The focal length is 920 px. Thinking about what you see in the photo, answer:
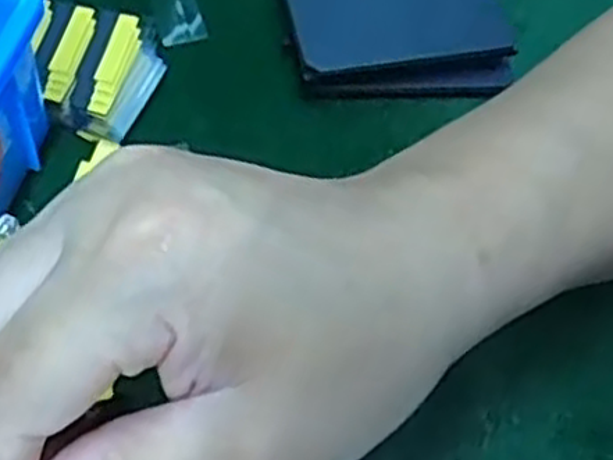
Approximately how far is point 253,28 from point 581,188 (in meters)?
0.172

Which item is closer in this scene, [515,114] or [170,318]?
[170,318]

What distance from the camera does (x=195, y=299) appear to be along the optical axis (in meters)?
0.158

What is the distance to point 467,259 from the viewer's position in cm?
19.1

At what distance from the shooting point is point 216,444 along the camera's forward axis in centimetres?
16.8

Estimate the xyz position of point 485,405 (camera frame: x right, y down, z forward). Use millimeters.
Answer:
(54, 53, 276)

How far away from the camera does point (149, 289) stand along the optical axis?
15.6 centimetres

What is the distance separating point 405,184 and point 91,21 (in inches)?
7.05

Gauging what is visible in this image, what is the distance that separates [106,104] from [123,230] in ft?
0.549

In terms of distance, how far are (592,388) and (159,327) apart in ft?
0.551

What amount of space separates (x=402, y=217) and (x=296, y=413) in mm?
48

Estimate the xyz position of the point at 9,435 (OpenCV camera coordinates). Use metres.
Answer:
(-0.053, 0.037, 0.162)

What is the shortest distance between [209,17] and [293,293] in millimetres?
213

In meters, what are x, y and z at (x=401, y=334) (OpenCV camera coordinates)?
(0.018, 0.020, 0.173)

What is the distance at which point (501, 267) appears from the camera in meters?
0.196

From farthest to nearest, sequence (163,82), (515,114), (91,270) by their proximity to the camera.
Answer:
(163,82) > (515,114) > (91,270)

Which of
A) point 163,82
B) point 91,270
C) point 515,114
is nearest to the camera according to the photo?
point 91,270

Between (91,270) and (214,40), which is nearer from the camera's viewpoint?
(91,270)

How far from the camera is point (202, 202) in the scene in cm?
16.4

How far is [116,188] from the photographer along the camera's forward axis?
0.548 ft

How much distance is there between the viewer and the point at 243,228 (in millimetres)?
165

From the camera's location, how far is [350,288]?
6.70 inches

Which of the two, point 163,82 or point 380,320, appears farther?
point 163,82
